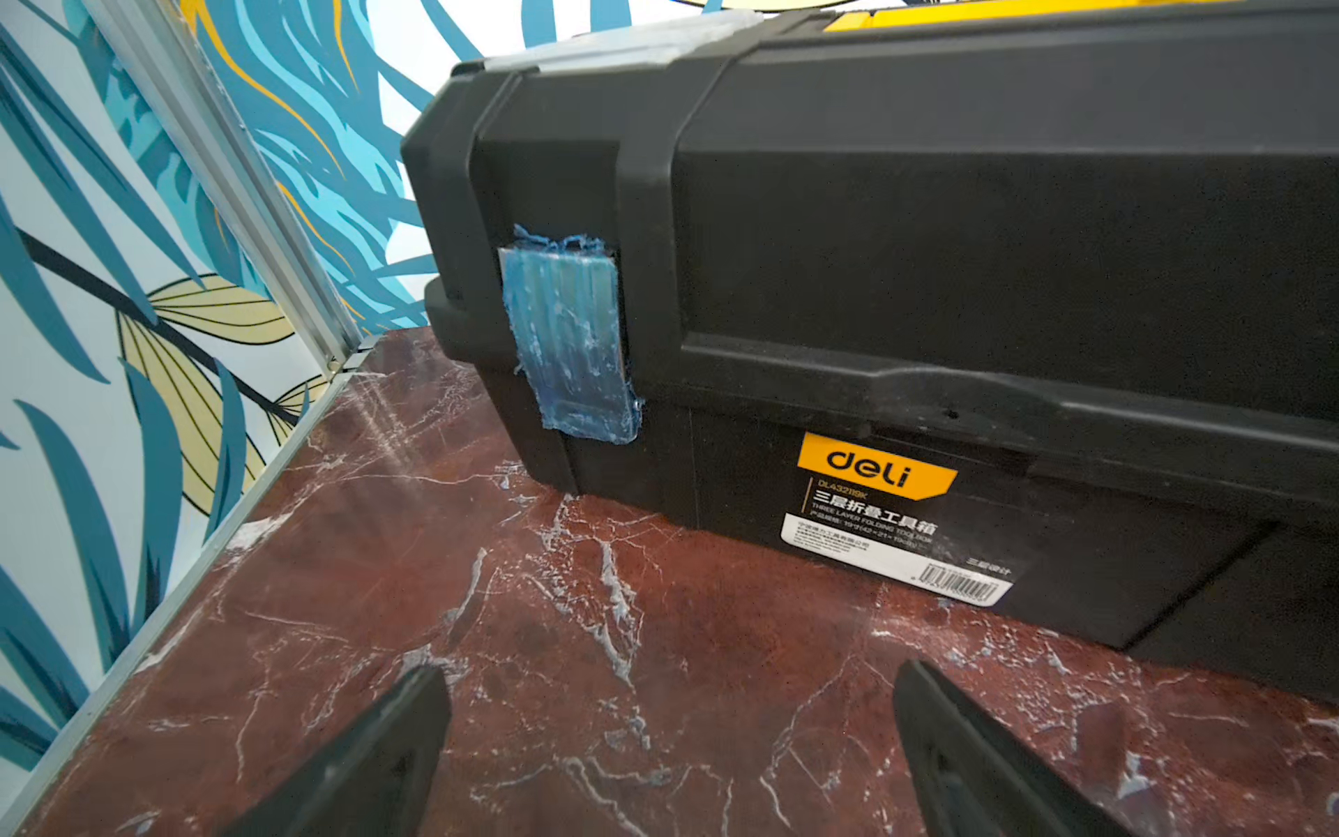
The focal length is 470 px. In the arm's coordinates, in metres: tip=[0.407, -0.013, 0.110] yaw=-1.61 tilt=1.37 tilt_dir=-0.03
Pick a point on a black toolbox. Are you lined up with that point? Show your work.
Black toolbox: at (973, 242)
Spot straight below the gripper: (687, 823)
Gap right in the image ≈ 0.077 m
Gap up in the image ≈ 0.069 m
Image right, in the arm's axes = (cos(yaw), sin(yaw)) = (cos(-1.61), sin(-1.61)) = (-0.039, -0.999)
Image up, in the arm's axes = (-sin(yaw), cos(yaw)) = (0.999, -0.039)
Move = gap right × image right + gap up × image up = 0.077 × (-0.039, -0.999) + 0.069 × (0.999, -0.039) = (0.066, -0.080) m
Goal = tip + move = (0.407, -0.013) + (0.066, -0.080) = (0.473, -0.093) m
Length of the move = √(0.066² + (-0.080)²) = 0.104 m
Lined up (within 0.02 m)? 0.104 ≥ 0.02, so no
